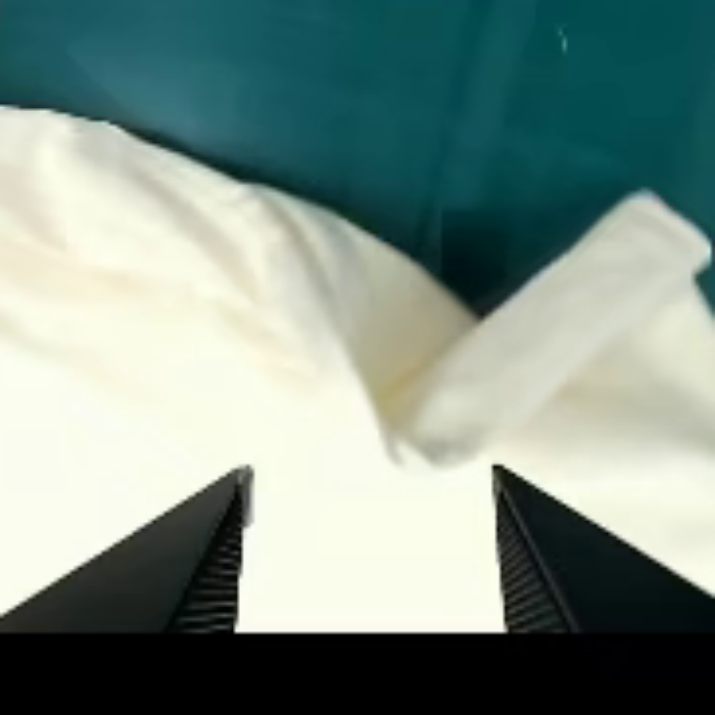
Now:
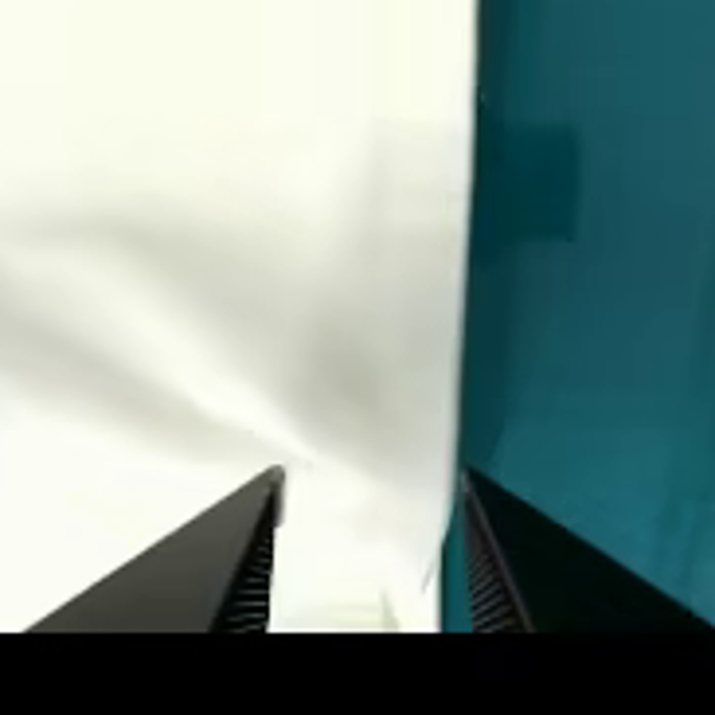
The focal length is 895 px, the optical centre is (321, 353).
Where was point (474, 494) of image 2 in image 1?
on the gripper
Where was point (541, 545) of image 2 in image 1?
on the gripper
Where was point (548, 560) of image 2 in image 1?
on the gripper
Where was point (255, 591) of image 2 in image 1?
on the gripper
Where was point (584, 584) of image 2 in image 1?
on the gripper
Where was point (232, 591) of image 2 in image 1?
on the gripper
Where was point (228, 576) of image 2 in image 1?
on the gripper
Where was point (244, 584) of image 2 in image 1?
on the gripper
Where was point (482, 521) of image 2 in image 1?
on the gripper
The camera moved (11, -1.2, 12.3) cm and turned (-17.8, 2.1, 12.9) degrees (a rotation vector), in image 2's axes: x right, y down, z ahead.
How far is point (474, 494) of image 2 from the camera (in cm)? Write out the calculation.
In image 1: it moves with the camera, so can't triangulate
Depth by eye ~ 15.4 cm
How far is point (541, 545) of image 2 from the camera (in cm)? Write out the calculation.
In image 1: it moves with the camera, so can't triangulate
Depth by eye ~ 13.0 cm
